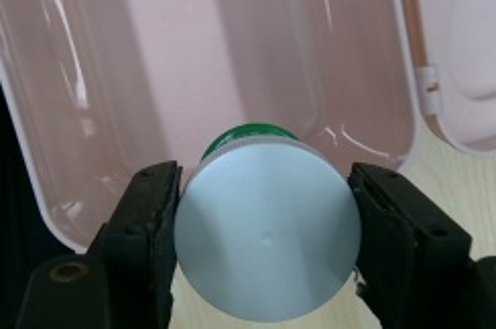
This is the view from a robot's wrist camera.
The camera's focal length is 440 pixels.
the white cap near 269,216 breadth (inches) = 1.3
